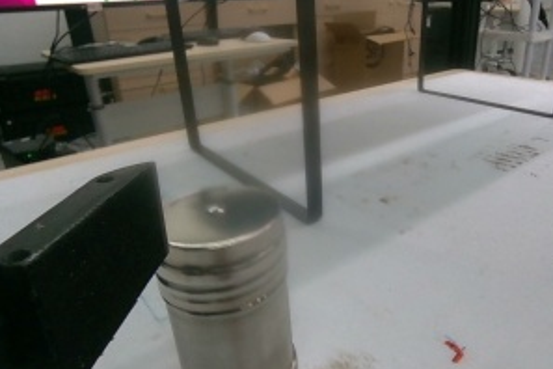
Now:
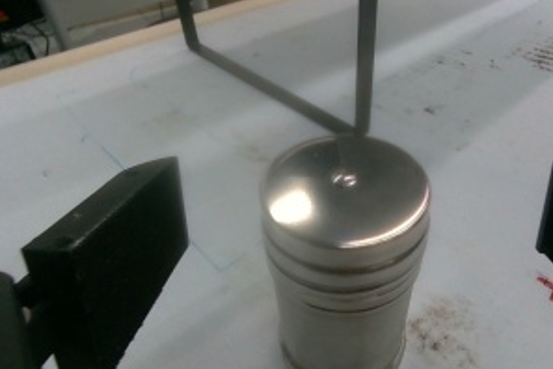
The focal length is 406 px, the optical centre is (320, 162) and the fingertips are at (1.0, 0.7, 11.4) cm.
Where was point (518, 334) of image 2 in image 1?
out of view
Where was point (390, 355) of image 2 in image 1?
out of view
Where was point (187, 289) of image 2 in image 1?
[131, 336]
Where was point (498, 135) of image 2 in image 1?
[441, 221]
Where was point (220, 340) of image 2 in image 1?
out of view
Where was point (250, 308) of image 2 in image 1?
[170, 355]
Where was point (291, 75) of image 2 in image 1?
[270, 170]
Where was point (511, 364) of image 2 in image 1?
out of view
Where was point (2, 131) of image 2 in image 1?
[18, 206]
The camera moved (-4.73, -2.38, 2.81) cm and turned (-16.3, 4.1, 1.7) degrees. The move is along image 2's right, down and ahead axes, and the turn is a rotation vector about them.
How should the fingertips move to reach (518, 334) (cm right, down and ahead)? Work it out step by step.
In image 1: out of view, so can't triangulate
Depth ≈ 14.9 cm
Right of the camera = (x − centre x) × depth / focal length = (518 − 320) × 14.9 / 406 = 7.3 cm
Down from the camera = (y − centre y) × depth / focal length = (334 − 162) × 14.9 / 406 = 6.3 cm
From the fingertips = (right, down, depth) − fingertips = (7.3, 6.3, 14.9) − (1.0, 0.7, 11.4) = (6.3, 5.6, 3.5) cm
Between the fingers? no
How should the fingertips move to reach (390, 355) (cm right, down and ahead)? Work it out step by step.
In image 1: out of view, so can't triangulate
Depth ≈ 12.0 cm
Right of the camera = (x − centre x) × depth / focal length = (390 − 320) × 12.0 / 406 = 2.1 cm
Down from the camera = (y − centre y) × depth / focal length = (355 − 162) × 12.0 / 406 = 5.7 cm
From the fingertips = (right, down, depth) − fingertips = (2.1, 5.7, 12.0) − (1.0, 0.7, 11.4) = (1.1, 5.0, 0.6) cm
Between the fingers? no
